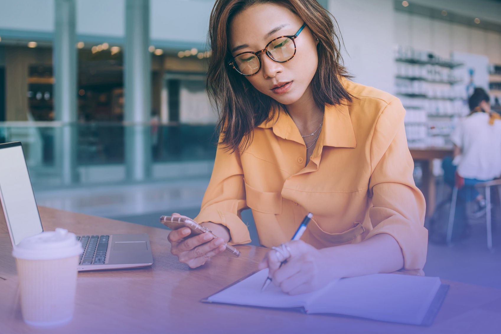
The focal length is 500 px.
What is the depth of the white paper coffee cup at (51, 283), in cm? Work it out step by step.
Endpoints: (47, 231), (47, 326)
Physical span ≈ 12.4 cm
Apparent span = 326 − 231 = 95 px
Depth = focal length × physical span / apparent span = 500 × 12.4 / 95 = 65.3 cm
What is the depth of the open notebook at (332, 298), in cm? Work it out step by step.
Endpoints: (231, 284), (441, 306)
Physical span ≈ 31.3 cm
Apparent span = √((441 − 231)² + (306 − 284)²) = 211 px
Depth = focal length × physical span / apparent span = 500 × 31.3 / 211 = 74.2 cm
